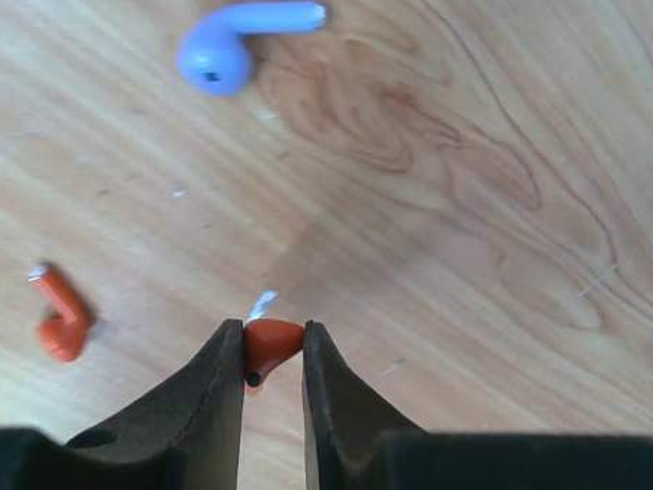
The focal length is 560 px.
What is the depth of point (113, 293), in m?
0.172
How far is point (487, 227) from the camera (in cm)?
15.3
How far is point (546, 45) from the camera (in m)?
0.124
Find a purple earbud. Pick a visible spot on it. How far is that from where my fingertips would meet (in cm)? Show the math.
Where the fingertips would meet: pixel (274, 336), depth ≈ 14.9 cm
Purple earbud: pixel (215, 59), depth ≈ 11.7 cm
Ahead = object depth − fingertip depth = 11.7 − 14.9 = -3.2 cm
Right of the fingertips ≈ -1.1 cm
Down from the fingertips ≈ -6.3 cm
Straight-line distance = √(ahead² + right² + down²) = √((-3.2)² + (-1.1)² + (-6.3)²) = 7.2 cm
